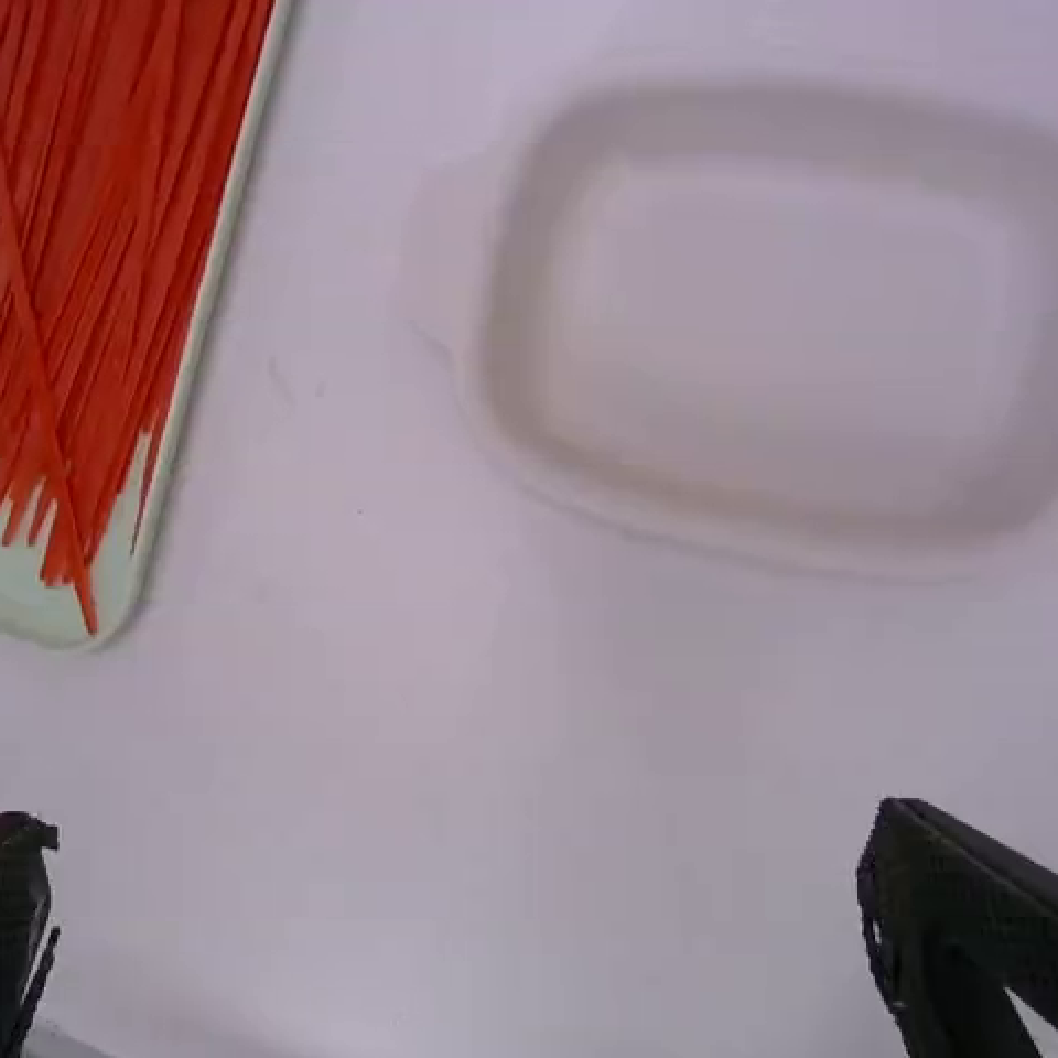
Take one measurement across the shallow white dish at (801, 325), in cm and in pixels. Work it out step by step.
Physical size: about 14.6 cm
Opposite edges: (741, 555), (804, 83)
Size in pixels = sqrt((804 - 741)^2 + (555 - 83)^2) = 476 px
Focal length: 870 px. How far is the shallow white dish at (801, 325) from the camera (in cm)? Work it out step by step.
Depth = focal length * physical size / size in pixels = 870 * 14.6 / 476 = 26.7 cm
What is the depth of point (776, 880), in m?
0.294
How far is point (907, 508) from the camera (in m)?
0.281
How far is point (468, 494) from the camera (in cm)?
31.7
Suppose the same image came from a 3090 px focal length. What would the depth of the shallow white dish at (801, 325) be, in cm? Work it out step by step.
Depth = focal length * physical size / size in pixels = 3090 * 14.6 / 476 = 94.8 cm
